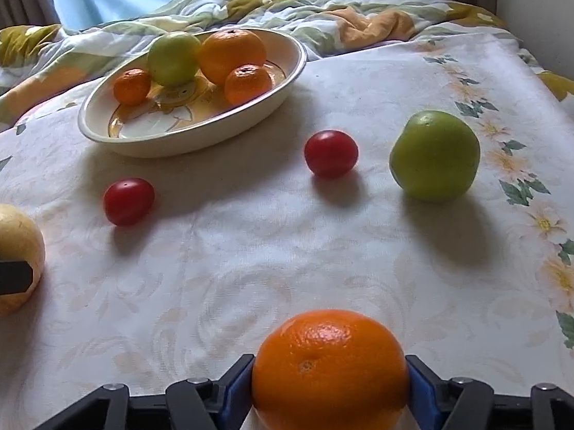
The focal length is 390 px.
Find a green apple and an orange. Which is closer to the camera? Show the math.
Green apple: at (434, 154), depth ~ 18.6 cm
Orange: at (330, 382), depth ~ 10.6 cm
Depths: 10.6 < 18.6
Closer: orange
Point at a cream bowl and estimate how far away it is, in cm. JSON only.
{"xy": [239, 114], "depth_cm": 22.5}
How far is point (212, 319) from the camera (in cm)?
17.9
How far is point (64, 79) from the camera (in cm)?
67.5
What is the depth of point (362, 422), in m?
0.106
